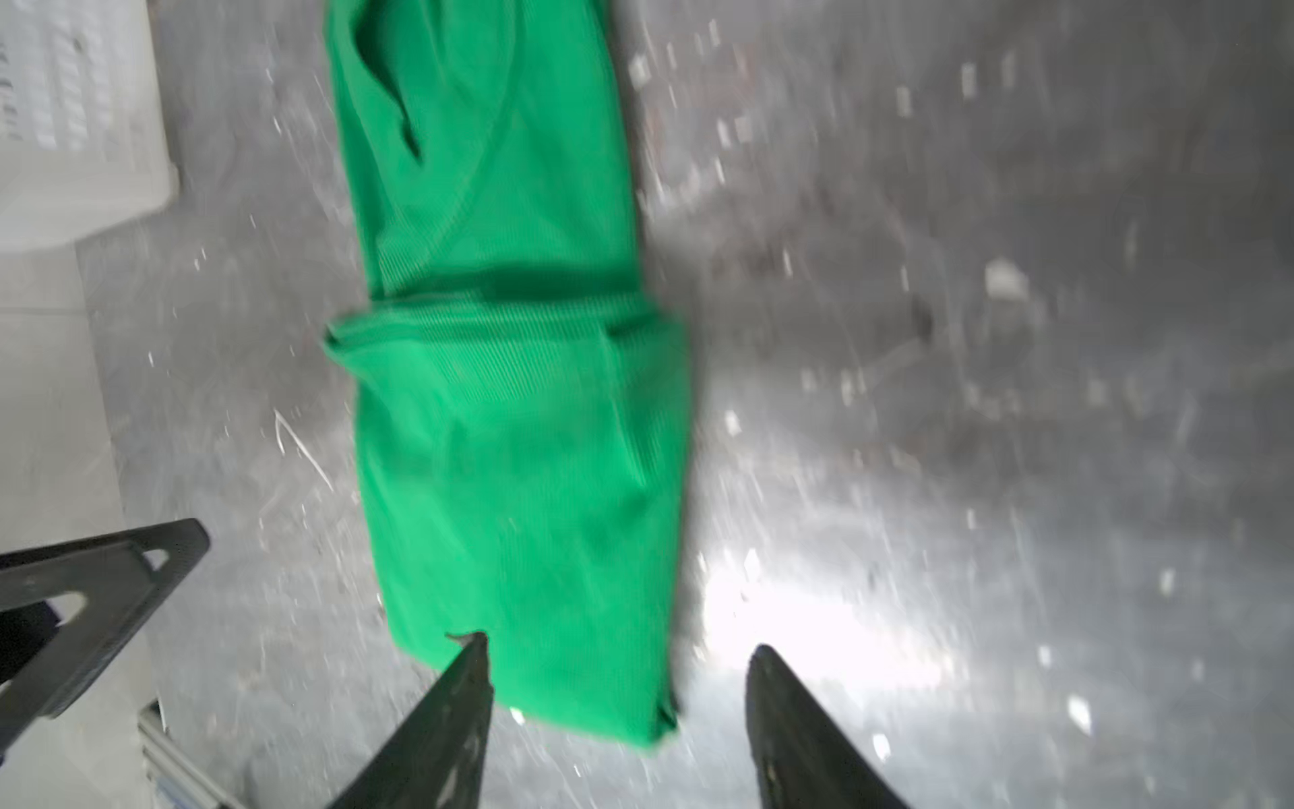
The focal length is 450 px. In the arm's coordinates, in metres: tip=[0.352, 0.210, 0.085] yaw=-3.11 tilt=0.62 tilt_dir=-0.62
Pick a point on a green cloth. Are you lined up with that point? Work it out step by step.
Green cloth: at (514, 358)
Where the gripper would land if it went straight down: (720, 538)
Offset right in the picture ≈ -0.058 m
Offset up in the picture ≈ 0.059 m
Picture right, in the arm's axes = (cos(yaw), sin(yaw)) = (cos(-3.11), sin(-3.11)) = (-1.000, -0.032)
Picture up, in the arm's axes = (-sin(yaw), cos(yaw)) = (0.032, -1.000)
Move = offset right × picture right + offset up × picture up = -0.058 × (-1.000, -0.032) + 0.059 × (0.032, -1.000) = (0.060, -0.057) m
New position = tip + move = (0.352, 0.210) + (0.060, -0.057) = (0.412, 0.153) m
Length of the move = √(0.060² + (-0.057)²) = 0.083 m
Lined up (within 0.02 m)? 0.083 ≥ 0.02, so no
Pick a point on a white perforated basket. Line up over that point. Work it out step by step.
White perforated basket: at (87, 172)
Where the gripper would land if it went straight down: (720, 538)
Offset right in the picture ≈ -0.361 m
Offset up in the picture ≈ 0.160 m
Picture right, in the arm's axes = (cos(yaw), sin(yaw)) = (cos(-3.11), sin(-3.11)) = (-1.000, -0.032)
Picture up, in the arm's axes = (-sin(yaw), cos(yaw)) = (0.032, -1.000)
Move = offset right × picture right + offset up × picture up = -0.361 × (-1.000, -0.032) + 0.160 × (0.032, -1.000) = (0.366, -0.148) m
New position = tip + move = (0.352, 0.210) + (0.366, -0.148) = (0.718, 0.062) m
Length of the move = √(0.366² + (-0.148)²) = 0.395 m
Lined up to begin with (within 0.02 m)? 0.395 ≥ 0.02, so no
